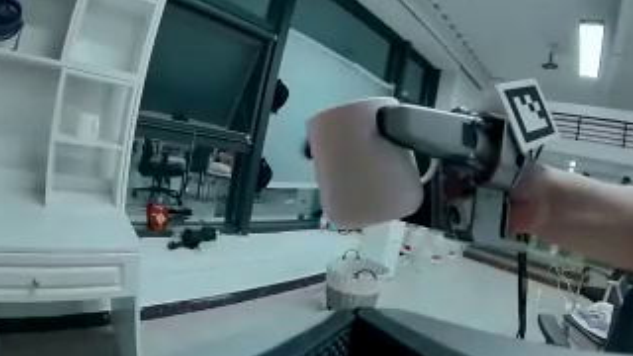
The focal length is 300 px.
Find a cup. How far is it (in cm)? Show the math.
Location: (368, 159)
Edges: (357, 102), (387, 223)
Size in pixels = √((387 − 357)² + (223 − 102)²) = 125 px
Physical size ≈ 9.6 cm
Depth = focal length × physical size / size in pixels = 300 × 9.6 / 125 = 23.0 cm
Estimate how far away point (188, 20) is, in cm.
170.1
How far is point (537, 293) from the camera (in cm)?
286.6
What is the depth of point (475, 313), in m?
2.211
